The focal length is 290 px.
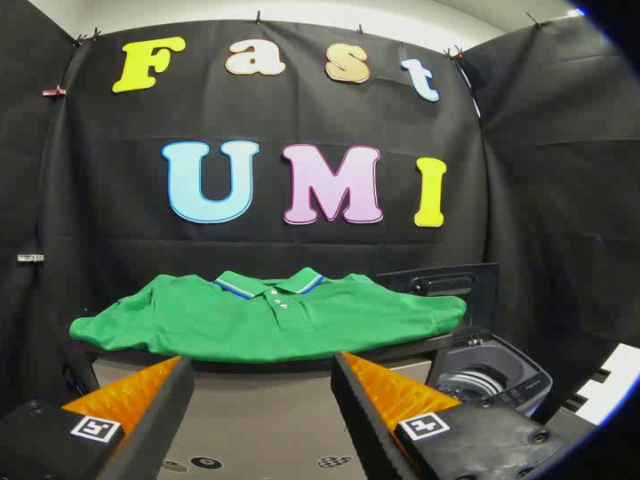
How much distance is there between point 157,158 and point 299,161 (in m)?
0.479

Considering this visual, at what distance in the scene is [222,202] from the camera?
893mm

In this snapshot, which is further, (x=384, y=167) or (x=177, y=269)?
(x=384, y=167)

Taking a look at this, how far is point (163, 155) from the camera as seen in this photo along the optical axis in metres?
0.815

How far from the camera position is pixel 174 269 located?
2.838 ft

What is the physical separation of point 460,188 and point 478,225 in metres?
0.208

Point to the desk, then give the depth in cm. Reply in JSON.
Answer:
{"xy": [260, 410], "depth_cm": 23.6}

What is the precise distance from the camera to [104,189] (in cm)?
75.9

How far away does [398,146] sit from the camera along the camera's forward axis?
106.3 centimetres

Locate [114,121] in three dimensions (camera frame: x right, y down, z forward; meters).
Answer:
(-0.688, -0.484, 0.741)

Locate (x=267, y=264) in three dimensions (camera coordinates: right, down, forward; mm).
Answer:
(-175, 94, 958)

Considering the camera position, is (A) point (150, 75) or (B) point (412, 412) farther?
(A) point (150, 75)

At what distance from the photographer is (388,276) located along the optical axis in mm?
582

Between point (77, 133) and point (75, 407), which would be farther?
point (77, 133)

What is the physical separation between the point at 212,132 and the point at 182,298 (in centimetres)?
77.1

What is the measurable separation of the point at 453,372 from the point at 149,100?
4.367 ft

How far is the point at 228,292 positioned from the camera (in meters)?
0.402

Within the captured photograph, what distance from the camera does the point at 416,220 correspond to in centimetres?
109.3
